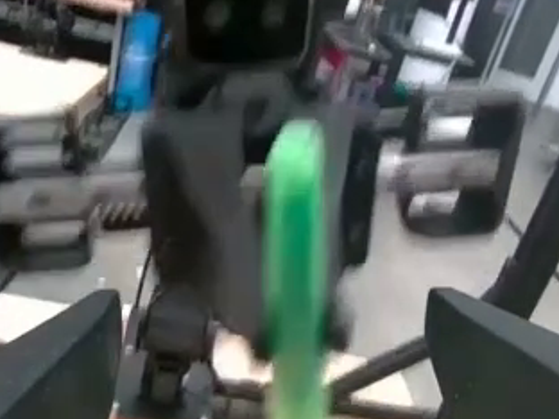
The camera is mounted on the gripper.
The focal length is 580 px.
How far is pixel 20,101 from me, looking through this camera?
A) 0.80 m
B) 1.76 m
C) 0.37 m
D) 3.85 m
B
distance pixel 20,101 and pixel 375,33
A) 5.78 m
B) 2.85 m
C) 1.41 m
B
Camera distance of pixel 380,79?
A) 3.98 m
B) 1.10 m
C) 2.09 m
A
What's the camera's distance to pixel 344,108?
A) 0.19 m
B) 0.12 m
A
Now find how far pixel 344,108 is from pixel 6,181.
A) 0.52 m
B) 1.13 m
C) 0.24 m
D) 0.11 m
D
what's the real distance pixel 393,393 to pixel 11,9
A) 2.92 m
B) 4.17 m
B
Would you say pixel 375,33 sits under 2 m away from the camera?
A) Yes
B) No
B
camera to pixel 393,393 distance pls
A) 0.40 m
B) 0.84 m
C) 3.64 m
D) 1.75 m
B
